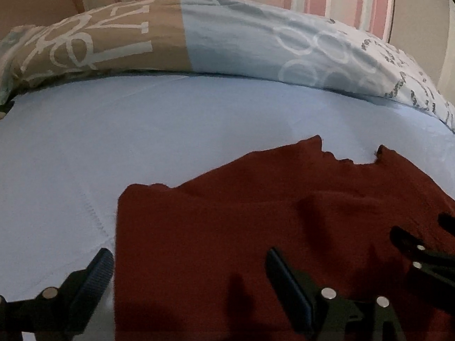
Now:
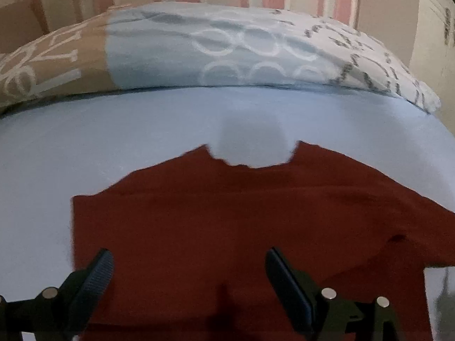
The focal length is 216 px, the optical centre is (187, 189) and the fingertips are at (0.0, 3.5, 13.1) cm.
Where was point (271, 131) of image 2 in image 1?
[351, 134]
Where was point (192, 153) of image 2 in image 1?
[307, 142]
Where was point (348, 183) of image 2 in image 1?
[421, 196]
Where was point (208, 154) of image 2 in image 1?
[320, 145]
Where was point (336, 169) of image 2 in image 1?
[412, 179]
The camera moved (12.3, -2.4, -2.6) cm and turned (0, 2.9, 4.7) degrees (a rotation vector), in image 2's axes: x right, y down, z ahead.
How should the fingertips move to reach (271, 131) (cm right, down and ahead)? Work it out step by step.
Match in image 1: (351, 134)
Lens distortion: too large to triangulate
Depth by eye ≈ 31.4 cm
Right of the camera ≈ 13.2 cm
Down from the camera ≈ -9.1 cm
From the fingertips = (right, down, depth) − fingertips = (13.2, -9.1, 31.4) − (0.0, 3.5, 13.1) = (13.2, -12.6, 18.3) cm
Between the fingers? no
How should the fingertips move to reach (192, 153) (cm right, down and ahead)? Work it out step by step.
Match in image 1: (307, 142)
Lens distortion: too large to triangulate
Depth by eye ≈ 26.2 cm
Right of the camera = (x − centre x) × depth / focal length = (192 − 187) × 26.2 / 216 = 0.6 cm
Down from the camera = (y − centre y) × depth / focal length = (153 − 189) × 26.2 / 216 = -4.4 cm
From the fingertips = (right, down, depth) − fingertips = (0.6, -4.4, 26.2) − (0.0, 3.5, 13.1) = (0.6, -7.9, 13.1) cm
Between the fingers? no
